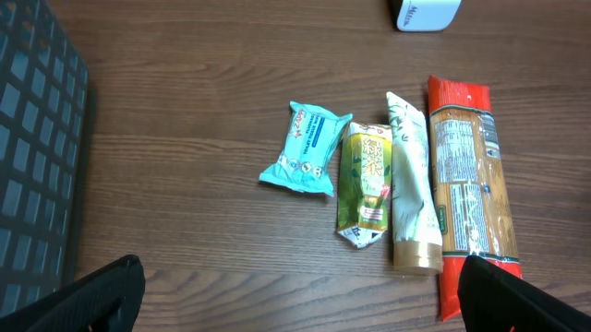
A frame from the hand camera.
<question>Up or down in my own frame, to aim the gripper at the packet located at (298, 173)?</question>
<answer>Down.</answer>
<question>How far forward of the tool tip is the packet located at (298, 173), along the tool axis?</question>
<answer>Approximately 234 millimeters.</answer>
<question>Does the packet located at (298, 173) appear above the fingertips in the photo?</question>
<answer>Yes.</answer>
